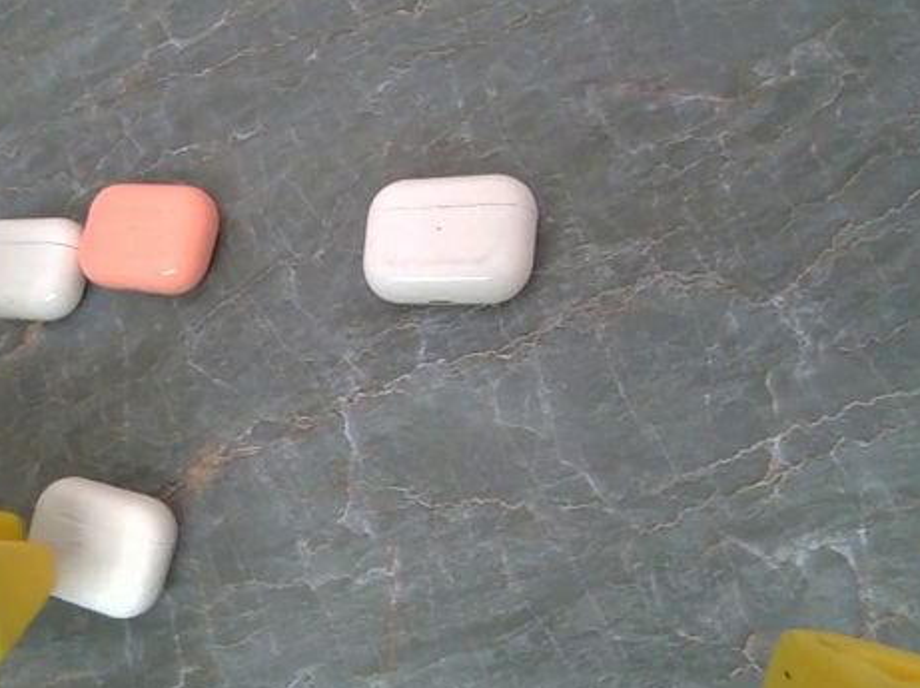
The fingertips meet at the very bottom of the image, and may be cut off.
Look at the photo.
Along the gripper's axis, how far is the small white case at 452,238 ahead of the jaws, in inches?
7.3 in
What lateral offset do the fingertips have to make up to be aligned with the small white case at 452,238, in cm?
2.6 cm right
